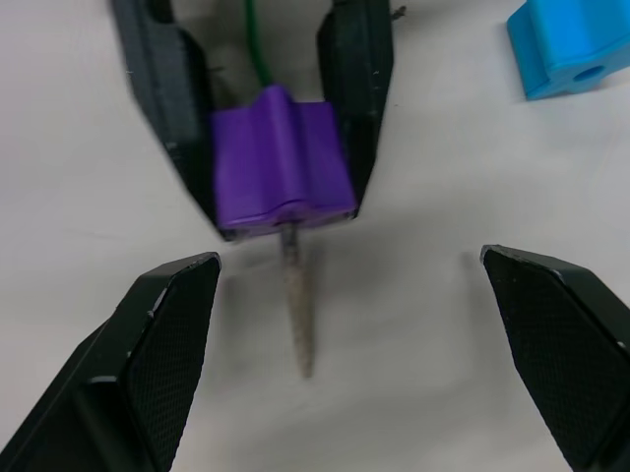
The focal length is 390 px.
Does the purple block @ <281, 171> measure less than 1.4 cm from side to side? Reply YES or NO. NO
Find the distance between the purple block @ <281, 171> and the blue block @ <569, 43>. 8.7 cm
